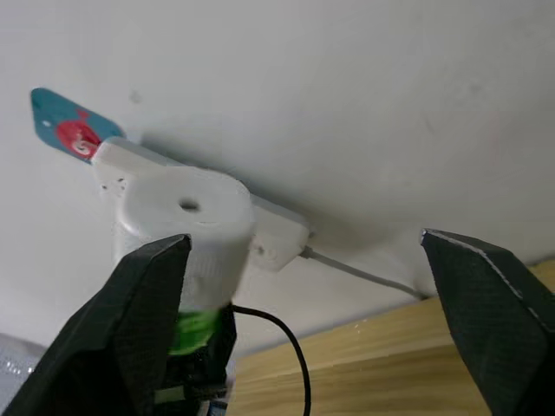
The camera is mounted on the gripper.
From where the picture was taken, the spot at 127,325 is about 6.3 cm away.
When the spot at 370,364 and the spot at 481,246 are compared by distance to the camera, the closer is the spot at 481,246.
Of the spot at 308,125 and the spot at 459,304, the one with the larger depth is the spot at 308,125.
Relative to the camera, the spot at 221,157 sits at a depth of 27.9 cm.
